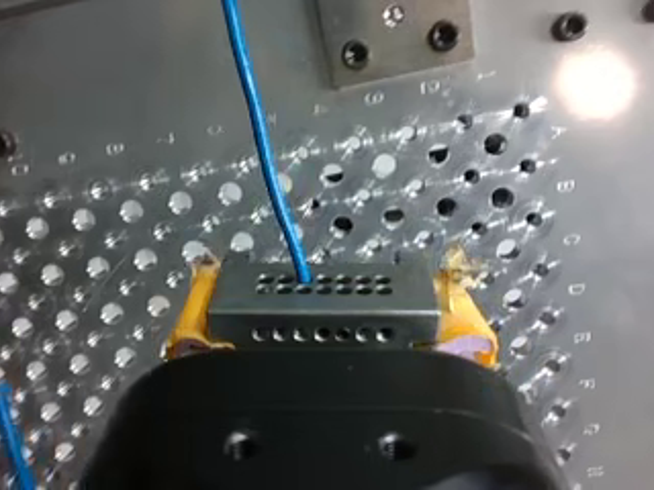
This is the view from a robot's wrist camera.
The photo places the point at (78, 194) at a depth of nine inches.
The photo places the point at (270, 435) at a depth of three inches.
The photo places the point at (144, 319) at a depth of ten inches.
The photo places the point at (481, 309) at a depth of nine inches.
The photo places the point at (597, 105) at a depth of nine inches.
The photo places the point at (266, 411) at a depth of three inches.
